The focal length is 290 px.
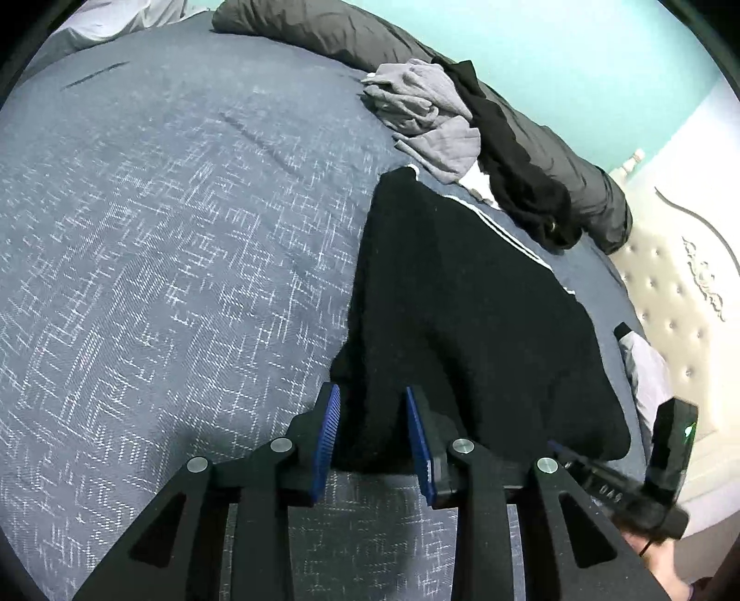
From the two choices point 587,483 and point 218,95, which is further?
point 218,95

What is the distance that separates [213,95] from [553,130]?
1.291 meters

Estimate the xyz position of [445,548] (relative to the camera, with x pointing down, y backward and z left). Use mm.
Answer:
(142, -127, -45)

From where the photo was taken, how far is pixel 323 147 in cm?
26.7

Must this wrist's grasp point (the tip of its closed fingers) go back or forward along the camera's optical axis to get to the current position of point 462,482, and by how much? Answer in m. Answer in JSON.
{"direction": "back", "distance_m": 0.066}

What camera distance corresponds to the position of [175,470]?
91 millimetres

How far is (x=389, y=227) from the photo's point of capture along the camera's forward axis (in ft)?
0.701

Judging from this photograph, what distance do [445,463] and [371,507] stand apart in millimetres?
85

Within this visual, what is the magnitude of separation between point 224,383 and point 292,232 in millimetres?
114

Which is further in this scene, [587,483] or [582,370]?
[582,370]

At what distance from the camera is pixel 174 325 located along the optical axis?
12.2cm

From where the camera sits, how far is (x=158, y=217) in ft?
0.453

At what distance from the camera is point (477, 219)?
316 millimetres

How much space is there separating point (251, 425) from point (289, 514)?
0.157 ft

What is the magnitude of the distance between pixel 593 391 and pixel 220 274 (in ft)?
1.431

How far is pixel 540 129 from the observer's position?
2.633 ft

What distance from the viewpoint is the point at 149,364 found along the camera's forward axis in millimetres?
107

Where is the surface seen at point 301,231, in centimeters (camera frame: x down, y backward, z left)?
(-6.1, -19.4, 5.1)

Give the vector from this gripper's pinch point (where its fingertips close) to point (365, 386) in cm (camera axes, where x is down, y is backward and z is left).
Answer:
(0.2, -1.5, 0.3)

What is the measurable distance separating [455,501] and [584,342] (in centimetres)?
40.4

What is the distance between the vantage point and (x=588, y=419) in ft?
0.847

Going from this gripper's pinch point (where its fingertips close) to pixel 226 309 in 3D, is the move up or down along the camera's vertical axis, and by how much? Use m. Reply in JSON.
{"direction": "up", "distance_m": 0.038}

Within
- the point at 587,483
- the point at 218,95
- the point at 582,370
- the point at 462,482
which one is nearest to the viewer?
the point at 462,482

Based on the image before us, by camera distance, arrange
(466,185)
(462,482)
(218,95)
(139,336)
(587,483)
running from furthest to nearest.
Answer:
1. (466,185)
2. (218,95)
3. (587,483)
4. (139,336)
5. (462,482)

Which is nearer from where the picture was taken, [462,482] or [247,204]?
[462,482]

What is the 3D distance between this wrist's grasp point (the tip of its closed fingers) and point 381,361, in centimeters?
2.9

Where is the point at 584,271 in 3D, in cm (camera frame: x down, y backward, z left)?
(-12.6, -64.0, -60.2)
